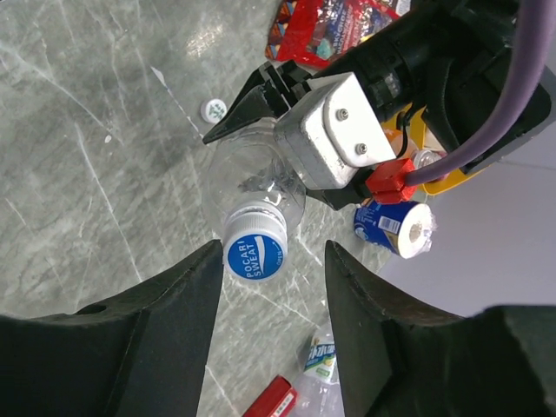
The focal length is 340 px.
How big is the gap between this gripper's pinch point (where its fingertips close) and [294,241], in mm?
427

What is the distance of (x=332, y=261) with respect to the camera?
0.119 meters

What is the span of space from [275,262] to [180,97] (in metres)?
0.304

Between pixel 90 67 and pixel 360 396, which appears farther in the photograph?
pixel 90 67

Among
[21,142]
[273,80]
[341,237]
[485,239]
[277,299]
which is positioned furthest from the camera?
[485,239]

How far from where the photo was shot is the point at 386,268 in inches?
31.14

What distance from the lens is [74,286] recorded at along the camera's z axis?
1.232 ft

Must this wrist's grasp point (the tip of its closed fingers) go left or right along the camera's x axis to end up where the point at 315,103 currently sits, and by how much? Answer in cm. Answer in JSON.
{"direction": "right", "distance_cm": 2.0}

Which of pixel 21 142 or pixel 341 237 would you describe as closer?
pixel 21 142

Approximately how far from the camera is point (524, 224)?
0.699 meters

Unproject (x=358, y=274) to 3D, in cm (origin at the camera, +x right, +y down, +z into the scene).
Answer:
(2.2, 2.0, 10.2)

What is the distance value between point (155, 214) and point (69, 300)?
0.431ft

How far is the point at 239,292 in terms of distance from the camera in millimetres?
530

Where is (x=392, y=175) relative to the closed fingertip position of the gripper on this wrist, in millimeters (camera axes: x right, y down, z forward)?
(56, -33, 12)

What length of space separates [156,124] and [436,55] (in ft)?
0.959

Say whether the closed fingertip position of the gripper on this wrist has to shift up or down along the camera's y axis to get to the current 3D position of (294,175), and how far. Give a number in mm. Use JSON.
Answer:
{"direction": "up", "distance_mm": 35}

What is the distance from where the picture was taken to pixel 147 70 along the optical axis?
14.23 inches

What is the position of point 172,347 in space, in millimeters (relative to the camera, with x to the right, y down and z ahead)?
(-28, 35, 84)

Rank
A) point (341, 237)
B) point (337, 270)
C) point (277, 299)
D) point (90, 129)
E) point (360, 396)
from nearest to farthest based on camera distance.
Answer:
point (360, 396), point (337, 270), point (90, 129), point (277, 299), point (341, 237)

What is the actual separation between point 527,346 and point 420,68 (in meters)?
0.227

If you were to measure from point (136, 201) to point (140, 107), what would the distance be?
105 mm

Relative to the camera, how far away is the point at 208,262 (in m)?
0.119

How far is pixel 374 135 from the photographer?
0.571 ft

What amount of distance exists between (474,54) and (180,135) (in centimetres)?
30.9

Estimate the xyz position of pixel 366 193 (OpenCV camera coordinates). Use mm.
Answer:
(42, -7, 177)

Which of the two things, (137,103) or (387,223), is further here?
(387,223)

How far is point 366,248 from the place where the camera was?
0.714m
